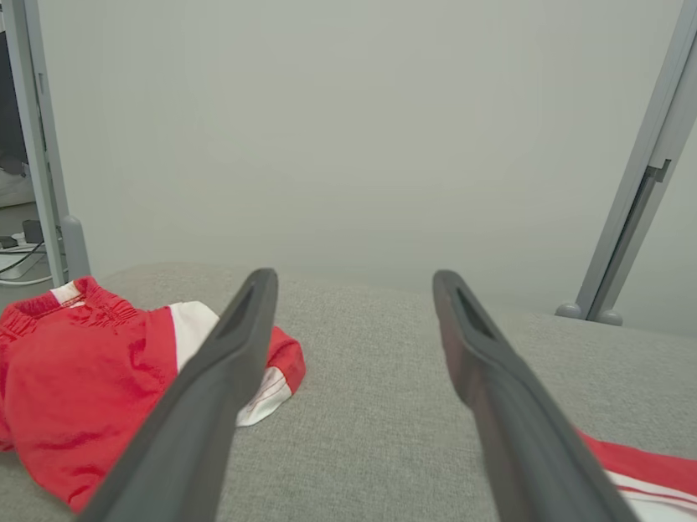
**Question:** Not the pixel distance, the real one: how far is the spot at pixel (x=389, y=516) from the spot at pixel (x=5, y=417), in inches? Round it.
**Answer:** 8 inches

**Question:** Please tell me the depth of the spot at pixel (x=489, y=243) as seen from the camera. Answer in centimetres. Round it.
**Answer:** I'd estimate 68 centimetres.

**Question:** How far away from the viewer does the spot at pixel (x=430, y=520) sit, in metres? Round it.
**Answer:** 0.20 metres from the camera.

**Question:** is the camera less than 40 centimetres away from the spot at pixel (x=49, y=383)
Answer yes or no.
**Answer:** Yes.

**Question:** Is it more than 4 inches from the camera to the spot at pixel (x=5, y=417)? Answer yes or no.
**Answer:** Yes.

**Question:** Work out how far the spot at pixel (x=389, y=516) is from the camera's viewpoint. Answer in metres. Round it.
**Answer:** 0.21 metres from the camera.

